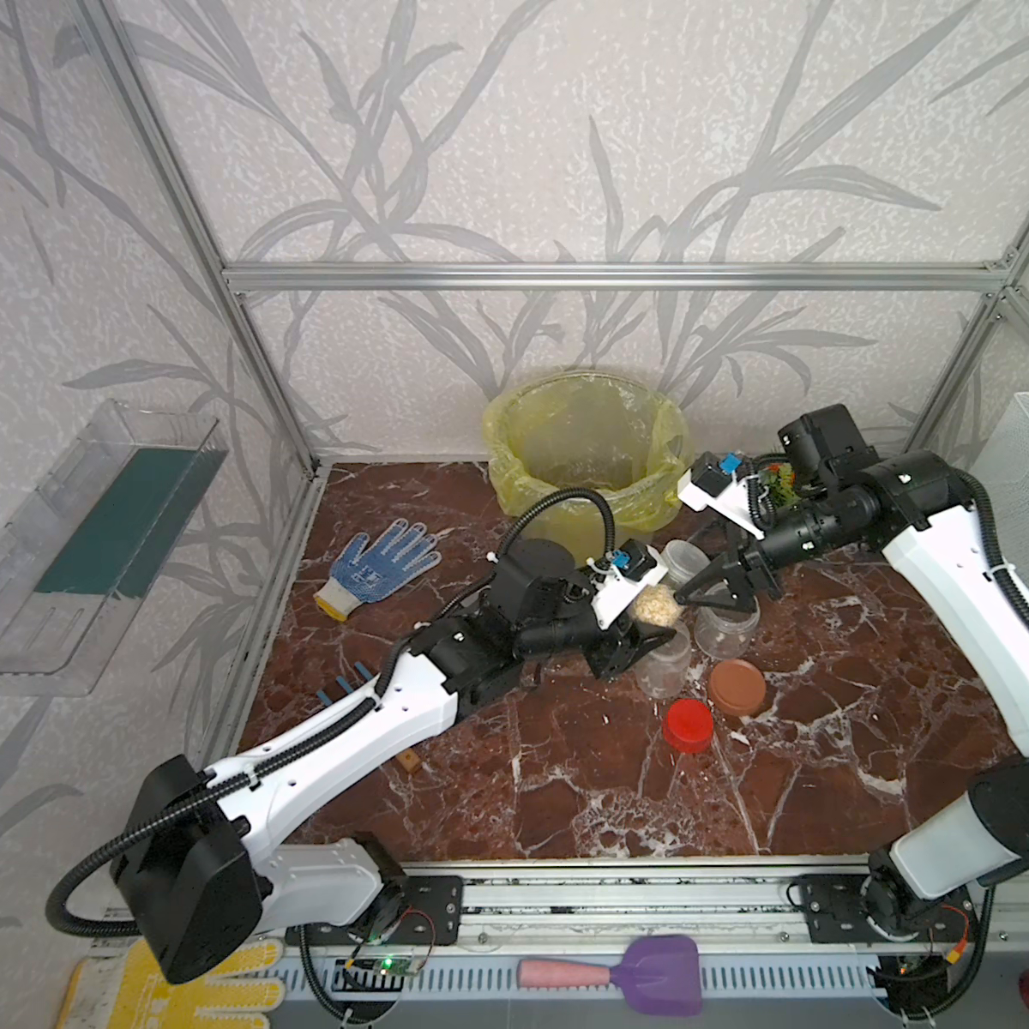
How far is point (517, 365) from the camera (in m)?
1.116
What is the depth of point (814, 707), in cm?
92.0
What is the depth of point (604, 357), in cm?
110.3
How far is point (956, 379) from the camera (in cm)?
109.1
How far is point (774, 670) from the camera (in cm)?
95.6
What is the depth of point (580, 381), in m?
0.958
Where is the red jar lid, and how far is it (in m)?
(689, 725), 0.886 m
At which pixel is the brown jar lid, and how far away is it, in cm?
(736, 689), 92.1 cm
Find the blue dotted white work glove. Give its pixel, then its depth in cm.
(363, 574), 105.9 cm
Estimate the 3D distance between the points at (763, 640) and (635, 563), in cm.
46.7
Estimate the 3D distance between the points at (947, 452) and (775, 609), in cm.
47.0
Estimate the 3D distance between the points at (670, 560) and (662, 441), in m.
0.246
